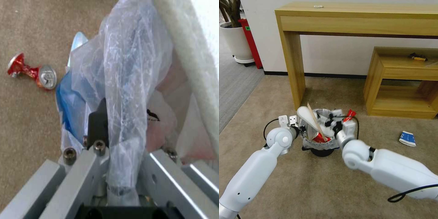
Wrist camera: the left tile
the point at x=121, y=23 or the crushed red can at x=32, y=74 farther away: crushed red can at x=32, y=74
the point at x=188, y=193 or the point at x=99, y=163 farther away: point at x=99, y=163
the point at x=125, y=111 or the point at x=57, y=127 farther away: point at x=57, y=127
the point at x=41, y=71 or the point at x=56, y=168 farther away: point at x=41, y=71
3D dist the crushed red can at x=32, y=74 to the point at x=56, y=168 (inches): 15.0
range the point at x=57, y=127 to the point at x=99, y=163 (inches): 13.4
